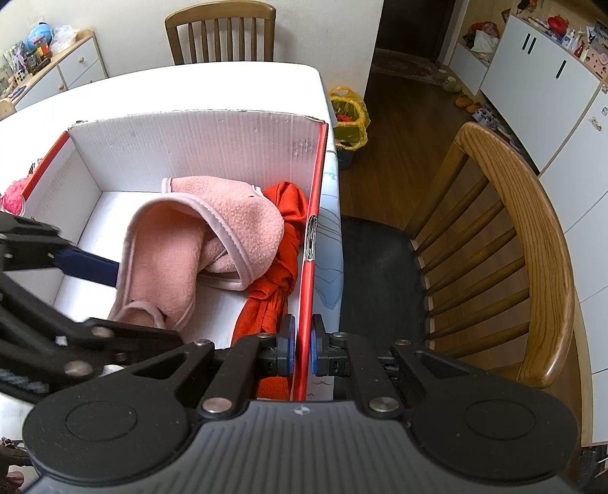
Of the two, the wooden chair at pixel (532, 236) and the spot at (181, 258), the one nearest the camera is the spot at (181, 258).
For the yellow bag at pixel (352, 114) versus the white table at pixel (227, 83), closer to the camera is the white table.
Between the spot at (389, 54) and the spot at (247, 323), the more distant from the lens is the spot at (389, 54).
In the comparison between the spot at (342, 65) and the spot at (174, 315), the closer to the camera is the spot at (174, 315).
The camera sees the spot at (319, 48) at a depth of 39.9 inches.
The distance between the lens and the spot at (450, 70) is 81.7 inches.
